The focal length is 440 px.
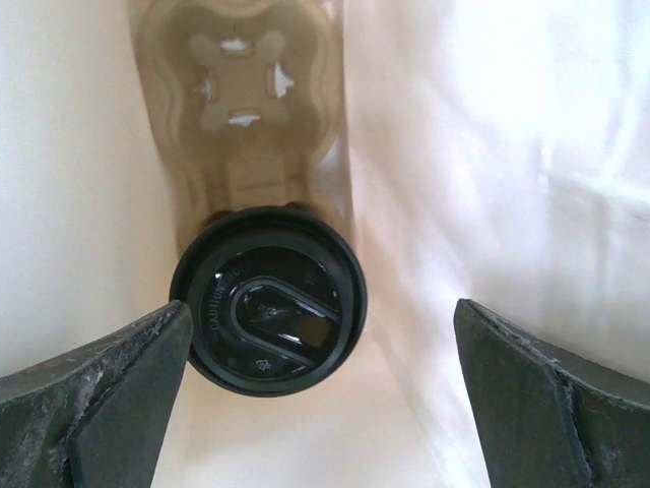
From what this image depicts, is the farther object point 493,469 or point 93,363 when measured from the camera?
point 493,469

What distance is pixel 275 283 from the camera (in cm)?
18.8

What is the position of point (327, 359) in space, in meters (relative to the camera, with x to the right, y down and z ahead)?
(0.001, 0.051, 0.195)

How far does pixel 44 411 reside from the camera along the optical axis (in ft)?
0.237

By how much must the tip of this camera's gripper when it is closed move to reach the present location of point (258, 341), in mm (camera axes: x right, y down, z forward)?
(-28, 20, 41)

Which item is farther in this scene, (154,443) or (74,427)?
(154,443)

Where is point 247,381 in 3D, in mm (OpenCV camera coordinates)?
(-34, 59, 190)

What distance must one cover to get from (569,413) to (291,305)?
0.127m

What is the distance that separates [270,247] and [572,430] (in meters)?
0.132

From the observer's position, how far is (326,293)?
0.191m

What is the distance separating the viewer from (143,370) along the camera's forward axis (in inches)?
4.31

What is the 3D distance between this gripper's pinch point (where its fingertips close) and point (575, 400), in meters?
0.086

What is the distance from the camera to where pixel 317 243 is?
0.615 feet

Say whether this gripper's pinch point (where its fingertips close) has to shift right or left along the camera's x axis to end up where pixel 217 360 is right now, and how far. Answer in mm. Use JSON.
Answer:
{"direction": "left", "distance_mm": 45}

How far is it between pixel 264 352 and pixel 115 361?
9.9 cm

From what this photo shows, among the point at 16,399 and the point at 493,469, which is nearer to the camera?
the point at 16,399

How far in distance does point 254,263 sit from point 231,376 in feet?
0.164

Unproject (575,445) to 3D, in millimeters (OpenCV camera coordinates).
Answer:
(44, 36, 75)

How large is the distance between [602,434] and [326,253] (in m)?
0.130

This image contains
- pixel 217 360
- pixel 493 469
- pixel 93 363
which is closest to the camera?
pixel 93 363

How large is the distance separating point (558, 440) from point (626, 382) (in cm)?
1.7

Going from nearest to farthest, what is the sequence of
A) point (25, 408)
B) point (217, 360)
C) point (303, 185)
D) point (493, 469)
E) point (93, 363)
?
point (25, 408) < point (93, 363) < point (493, 469) < point (217, 360) < point (303, 185)

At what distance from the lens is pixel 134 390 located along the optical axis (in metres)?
0.104

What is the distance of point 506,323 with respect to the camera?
116 millimetres

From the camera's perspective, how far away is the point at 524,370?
96 millimetres

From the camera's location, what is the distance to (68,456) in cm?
7.9

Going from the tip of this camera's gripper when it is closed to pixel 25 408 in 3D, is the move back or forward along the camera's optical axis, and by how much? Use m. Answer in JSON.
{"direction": "back", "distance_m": 0.081}
